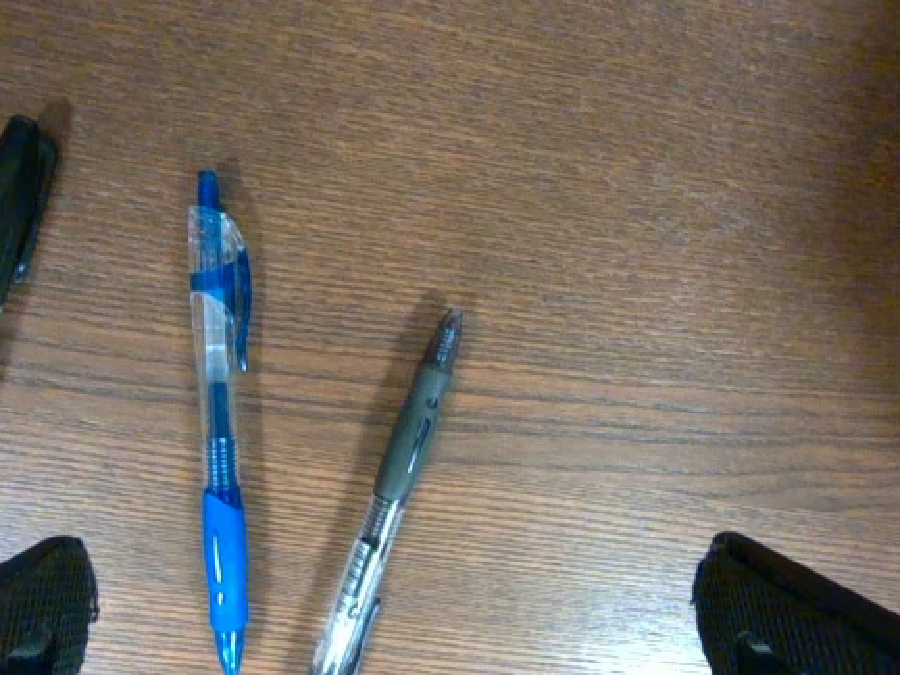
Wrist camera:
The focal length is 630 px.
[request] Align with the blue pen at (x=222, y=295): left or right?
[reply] left
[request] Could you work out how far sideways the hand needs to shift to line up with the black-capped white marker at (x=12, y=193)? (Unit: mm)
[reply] left 102 mm
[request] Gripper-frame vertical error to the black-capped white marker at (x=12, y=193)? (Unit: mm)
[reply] up 37 mm
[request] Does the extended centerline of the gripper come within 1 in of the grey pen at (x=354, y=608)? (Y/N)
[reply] N
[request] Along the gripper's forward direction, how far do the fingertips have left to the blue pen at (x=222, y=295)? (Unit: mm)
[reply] about 87 mm
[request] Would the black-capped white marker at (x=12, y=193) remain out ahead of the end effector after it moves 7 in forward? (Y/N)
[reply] N
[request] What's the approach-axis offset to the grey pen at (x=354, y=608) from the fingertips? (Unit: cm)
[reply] about 5.7 cm
